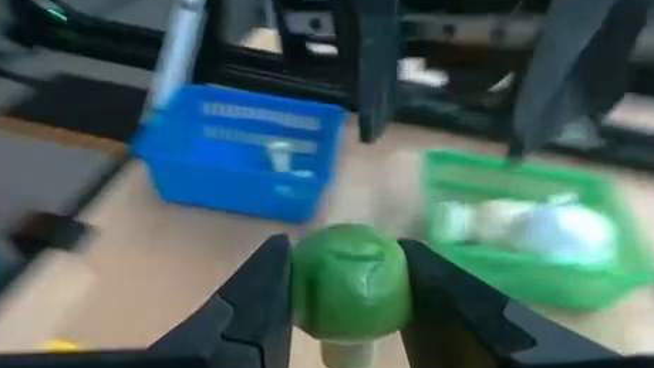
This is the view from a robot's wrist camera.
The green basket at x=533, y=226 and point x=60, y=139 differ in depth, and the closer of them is the green basket at x=533, y=226.
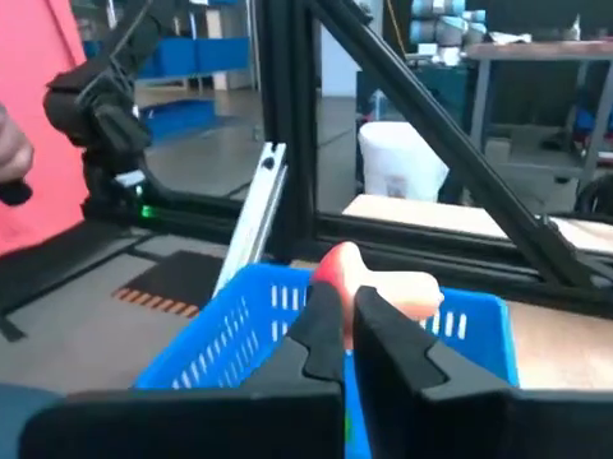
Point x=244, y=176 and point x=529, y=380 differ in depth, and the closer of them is point x=529, y=380.
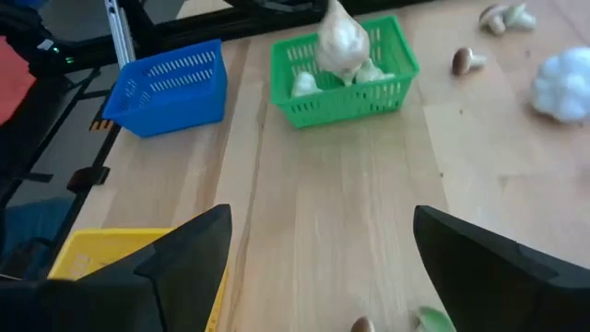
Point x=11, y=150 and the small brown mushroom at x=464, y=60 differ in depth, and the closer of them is the small brown mushroom at x=464, y=60.
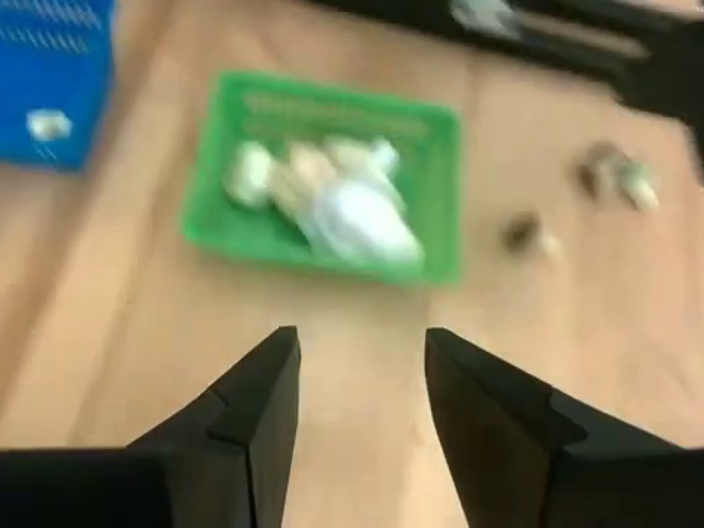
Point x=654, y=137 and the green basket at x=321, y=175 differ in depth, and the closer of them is the green basket at x=321, y=175.
